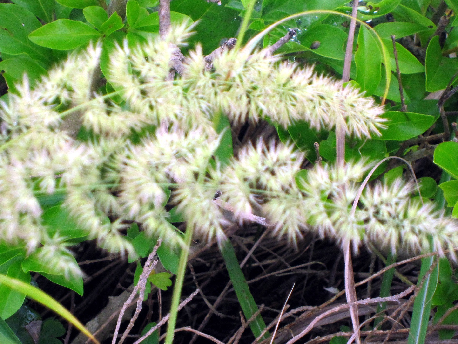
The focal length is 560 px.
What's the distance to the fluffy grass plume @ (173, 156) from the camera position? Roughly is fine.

236 millimeters.

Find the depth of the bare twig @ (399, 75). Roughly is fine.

315 millimeters.

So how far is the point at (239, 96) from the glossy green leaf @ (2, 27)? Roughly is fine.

156 millimeters.

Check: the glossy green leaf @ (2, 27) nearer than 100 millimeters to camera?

No.

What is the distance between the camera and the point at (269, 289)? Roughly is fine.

420 millimeters.

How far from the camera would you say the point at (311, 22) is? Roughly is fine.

343 millimeters.

